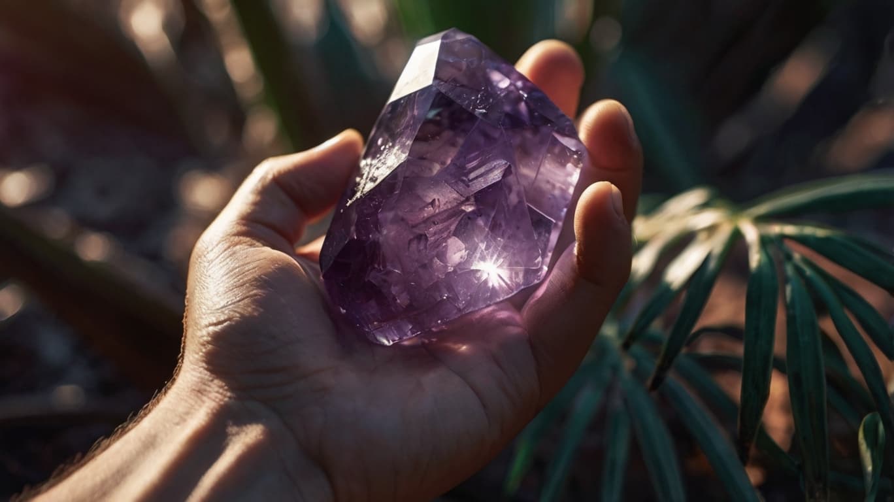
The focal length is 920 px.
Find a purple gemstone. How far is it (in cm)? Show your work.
Position in the image: (451, 193)
Edges: (374, 338), (513, 67)
Apparent size = √((513 - 374)² + (338 - 67)²) = 305 px
Real size ≈ 8.8 cm
Depth = focal length × real size / apparent size = 920 × 8.8 / 305 = 26.5 cm
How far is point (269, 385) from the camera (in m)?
0.251
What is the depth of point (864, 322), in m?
0.245
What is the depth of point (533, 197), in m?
0.270
